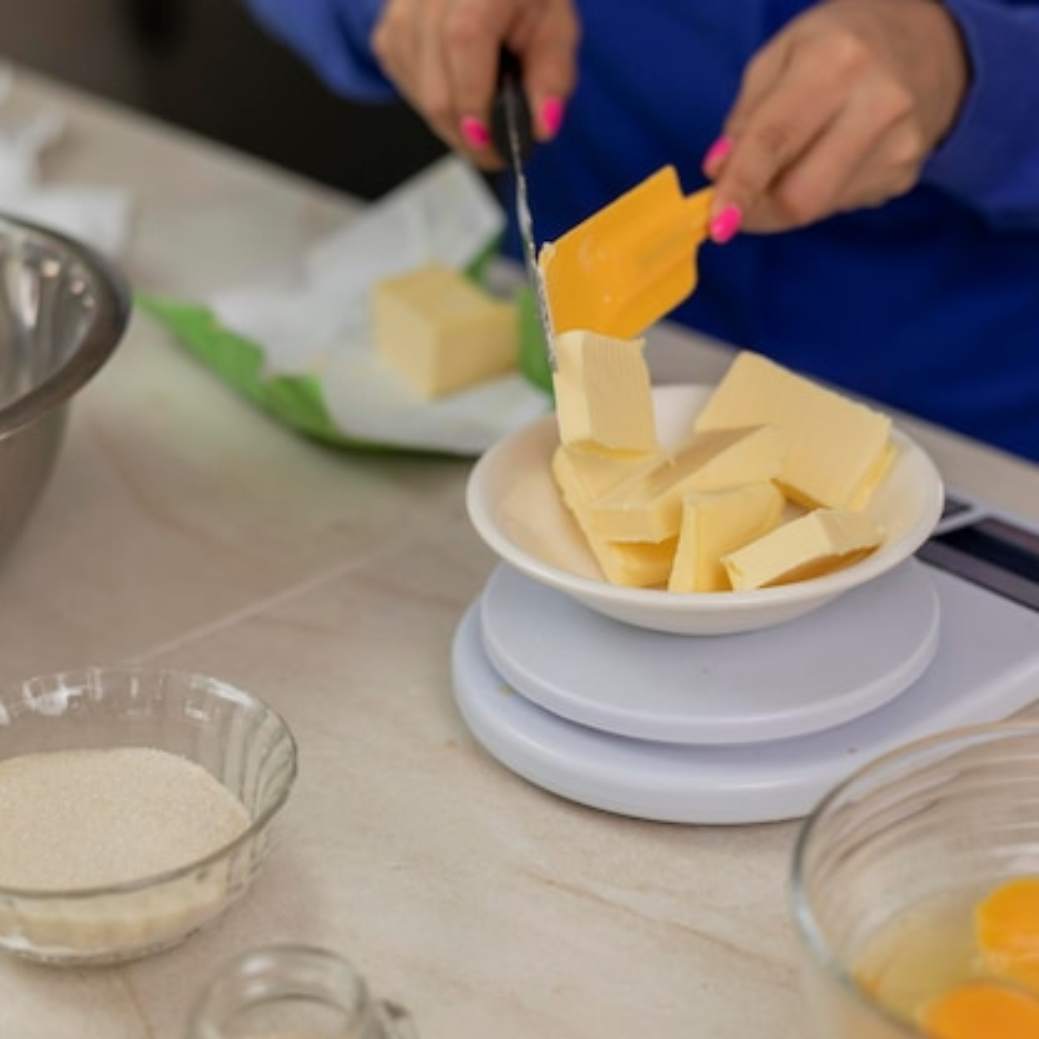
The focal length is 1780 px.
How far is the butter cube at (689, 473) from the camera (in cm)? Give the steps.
Opposite edges: (593, 535), (774, 429)
Real size ≈ 9.0 cm
Apparent size = √((774 − 593)² + (535 − 429)²) = 210 px
Depth = focal length × real size / apparent size = 1780 × 9.0 / 210 = 76.3 cm
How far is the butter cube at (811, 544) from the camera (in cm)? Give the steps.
Opposite edges: (727, 579), (873, 521)
Real size ≈ 6.3 cm
Apparent size = √((873 − 727)² + (579 − 521)²) = 157 px
Depth = focal length × real size / apparent size = 1780 × 6.3 / 157 = 71.4 cm
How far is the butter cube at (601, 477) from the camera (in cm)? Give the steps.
Opposite edges: (613, 451), (613, 584)
Real size ≈ 5.7 cm
Apparent size = 584 − 451 = 133 px
Depth = focal length × real size / apparent size = 1780 × 5.7 / 133 = 76.3 cm
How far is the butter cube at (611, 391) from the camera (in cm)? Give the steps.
Opposite edges: (605, 336), (605, 449)
Real size ≈ 4.7 cm
Apparent size = 449 − 336 = 113 px
Depth = focal length × real size / apparent size = 1780 × 4.7 / 113 = 74.0 cm
